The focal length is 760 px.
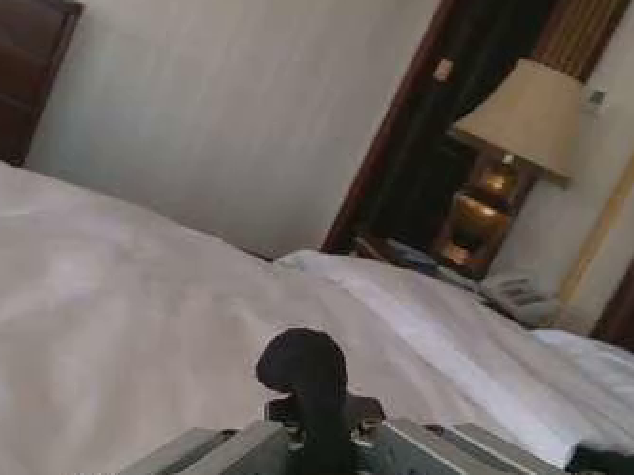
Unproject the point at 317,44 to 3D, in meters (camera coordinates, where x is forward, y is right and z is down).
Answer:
(3.506, 0.003, -0.894)

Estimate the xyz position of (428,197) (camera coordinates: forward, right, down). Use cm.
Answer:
(377.8, 55.1, -19.7)

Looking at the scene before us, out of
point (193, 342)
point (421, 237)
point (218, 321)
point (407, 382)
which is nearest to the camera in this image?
point (193, 342)

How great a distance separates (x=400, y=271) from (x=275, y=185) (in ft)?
6.616

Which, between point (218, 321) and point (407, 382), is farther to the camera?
point (407, 382)

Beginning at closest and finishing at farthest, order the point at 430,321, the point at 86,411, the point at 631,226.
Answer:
the point at 86,411 < the point at 430,321 < the point at 631,226

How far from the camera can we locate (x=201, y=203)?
11.670 feet

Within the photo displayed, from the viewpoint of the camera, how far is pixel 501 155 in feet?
8.228

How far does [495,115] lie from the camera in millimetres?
2435

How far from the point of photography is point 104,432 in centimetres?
62.9

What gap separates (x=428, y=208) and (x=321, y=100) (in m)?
0.759

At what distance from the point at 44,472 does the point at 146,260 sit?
56.7cm

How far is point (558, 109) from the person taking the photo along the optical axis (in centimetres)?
238.5

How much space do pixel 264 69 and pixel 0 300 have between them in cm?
282.6

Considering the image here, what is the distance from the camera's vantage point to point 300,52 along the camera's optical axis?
3.489 meters

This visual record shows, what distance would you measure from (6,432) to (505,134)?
2.060 meters

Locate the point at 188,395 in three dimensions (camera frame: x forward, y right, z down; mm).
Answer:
(761, -131, 162)

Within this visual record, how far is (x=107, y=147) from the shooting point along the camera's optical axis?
10.834 ft

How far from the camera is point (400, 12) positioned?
3.603 meters

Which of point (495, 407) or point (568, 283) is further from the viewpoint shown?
point (568, 283)

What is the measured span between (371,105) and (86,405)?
3199 mm

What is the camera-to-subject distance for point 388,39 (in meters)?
3.628

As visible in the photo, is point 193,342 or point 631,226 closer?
point 193,342
